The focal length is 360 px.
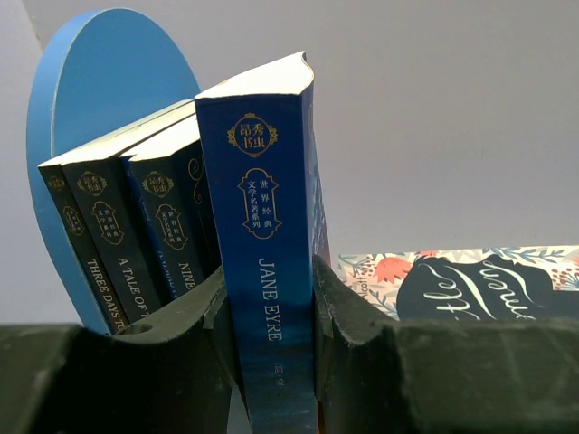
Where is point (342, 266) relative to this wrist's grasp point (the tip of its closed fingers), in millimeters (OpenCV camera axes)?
(44, 17, 119)

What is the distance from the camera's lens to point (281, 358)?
11.1 cm

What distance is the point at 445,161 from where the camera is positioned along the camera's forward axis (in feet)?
1.818

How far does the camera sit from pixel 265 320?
0.104 metres

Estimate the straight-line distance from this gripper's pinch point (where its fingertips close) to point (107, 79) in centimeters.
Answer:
12.4

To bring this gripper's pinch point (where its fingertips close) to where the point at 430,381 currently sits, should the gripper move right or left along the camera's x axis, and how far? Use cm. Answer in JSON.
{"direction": "right", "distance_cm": 1.8}

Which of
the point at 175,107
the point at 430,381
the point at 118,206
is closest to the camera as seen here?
the point at 430,381

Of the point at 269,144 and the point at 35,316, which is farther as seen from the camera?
the point at 35,316

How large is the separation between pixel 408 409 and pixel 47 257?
597mm

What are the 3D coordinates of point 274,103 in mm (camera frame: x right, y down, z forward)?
(-4, -26, 76)

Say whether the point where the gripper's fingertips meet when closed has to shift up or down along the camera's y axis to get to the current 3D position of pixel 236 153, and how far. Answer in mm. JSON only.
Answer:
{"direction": "up", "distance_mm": 32}

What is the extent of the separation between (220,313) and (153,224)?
2.46 inches

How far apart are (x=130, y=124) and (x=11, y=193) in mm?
383

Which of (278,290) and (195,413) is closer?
(195,413)

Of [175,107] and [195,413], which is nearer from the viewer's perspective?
[195,413]

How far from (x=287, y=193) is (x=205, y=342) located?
0.038 meters

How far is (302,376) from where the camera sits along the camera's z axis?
115mm

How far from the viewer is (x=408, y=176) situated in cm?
57.0

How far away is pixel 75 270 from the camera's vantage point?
150 mm

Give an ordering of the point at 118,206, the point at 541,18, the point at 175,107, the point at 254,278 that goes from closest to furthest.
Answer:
1. the point at 254,278
2. the point at 118,206
3. the point at 175,107
4. the point at 541,18

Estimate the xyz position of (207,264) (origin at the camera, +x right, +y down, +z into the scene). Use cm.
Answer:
(-3.4, 1.7, 14.2)

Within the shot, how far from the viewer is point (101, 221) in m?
0.138

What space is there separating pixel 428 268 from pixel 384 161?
13.34 inches

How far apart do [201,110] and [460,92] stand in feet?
1.740

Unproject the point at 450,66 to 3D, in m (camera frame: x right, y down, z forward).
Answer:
(0.223, -0.219, 0.493)

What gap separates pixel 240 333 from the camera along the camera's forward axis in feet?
0.348

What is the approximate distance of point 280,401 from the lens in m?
0.120
